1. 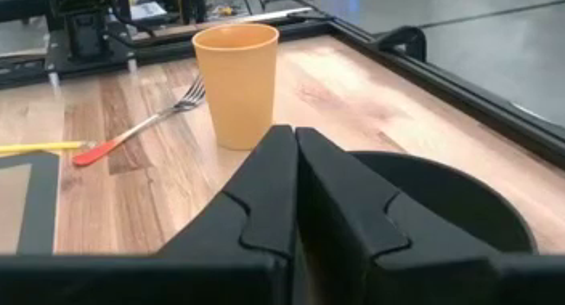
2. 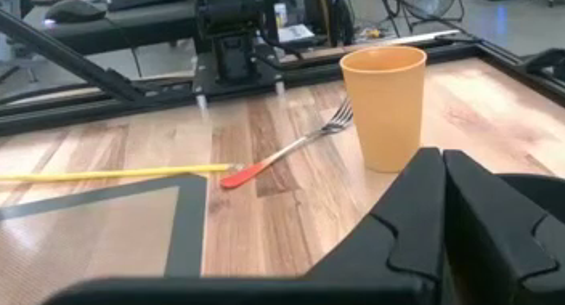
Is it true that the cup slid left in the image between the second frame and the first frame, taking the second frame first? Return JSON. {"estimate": "yes"}
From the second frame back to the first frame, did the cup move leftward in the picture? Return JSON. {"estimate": "yes"}
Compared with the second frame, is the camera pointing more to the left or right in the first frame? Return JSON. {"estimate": "right"}
